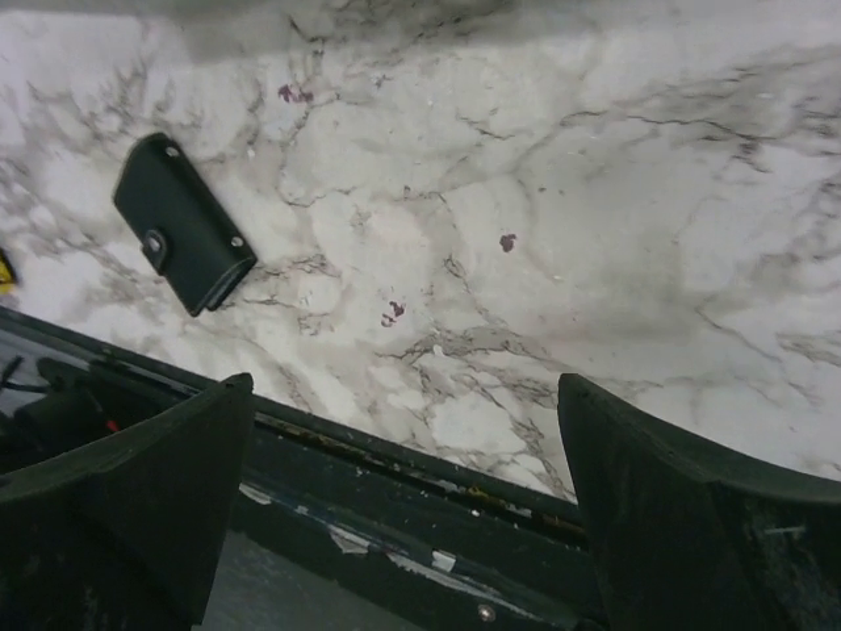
gripper tip distance to the wallet	24.6 cm
